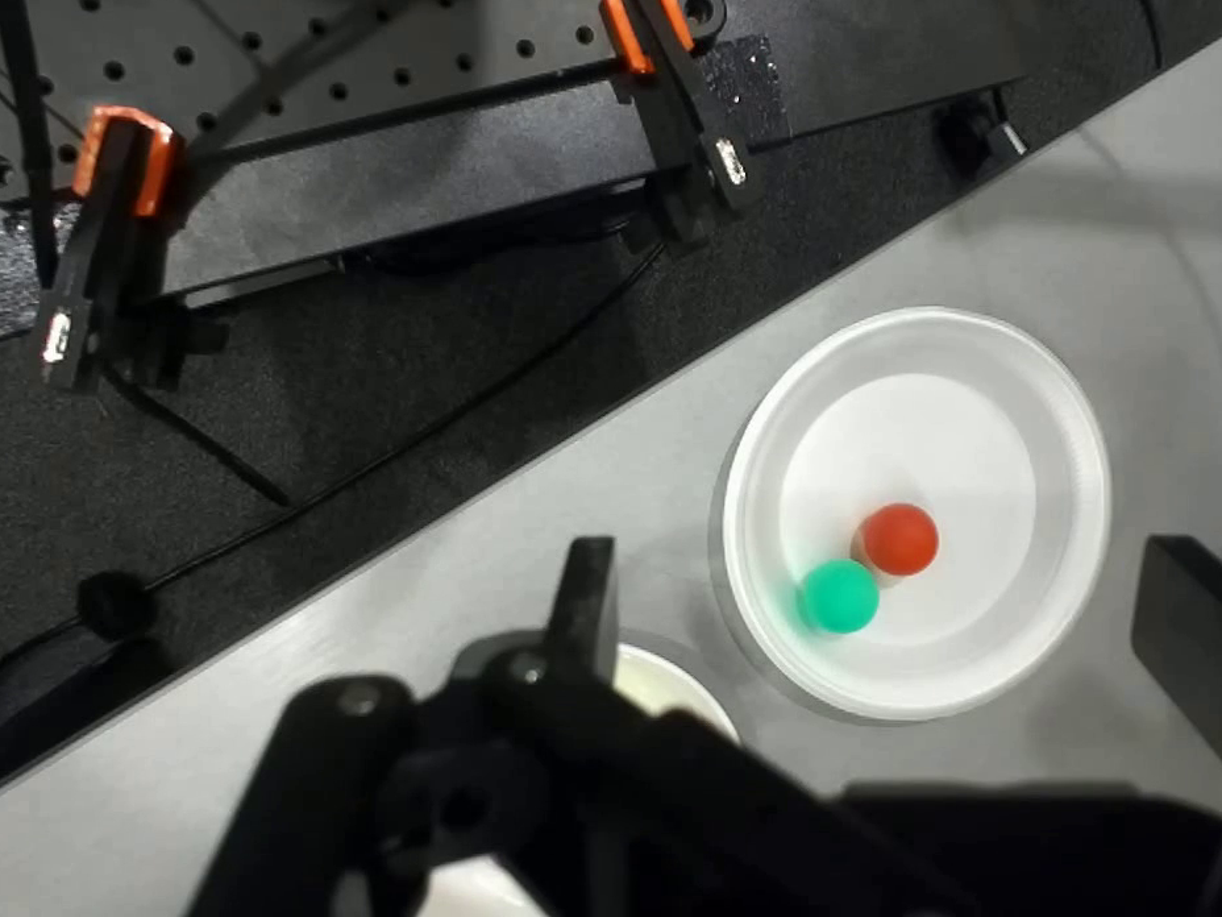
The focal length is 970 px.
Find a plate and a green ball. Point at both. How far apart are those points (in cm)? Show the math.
Plate: pixel (972, 430), depth ≈ 53.8 cm
Green ball: pixel (840, 597), depth ≈ 49.6 cm
Gap in the image plane ≈ 11.8 cm
Depth gap = 53.8 - 49.6 = 4.2 cm
Straight-line distance = √(gap in the image plane² + depth gap²) = √(11.8² + 4.2²) = 12.5 cm
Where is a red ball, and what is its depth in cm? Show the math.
Pixel: (901, 539)
Edge pixels: (858, 536), (939, 543)
Size in the image = √((939 - 858)² + (543 - 536)²) = 81 px
Real size ≈ 4.2 cm
Depth = focal length · real size / size in the image = 970 · 4.2 / 81 = 50.3 cm
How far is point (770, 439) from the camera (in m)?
0.509
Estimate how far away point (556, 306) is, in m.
1.292
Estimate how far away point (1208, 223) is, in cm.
56.5
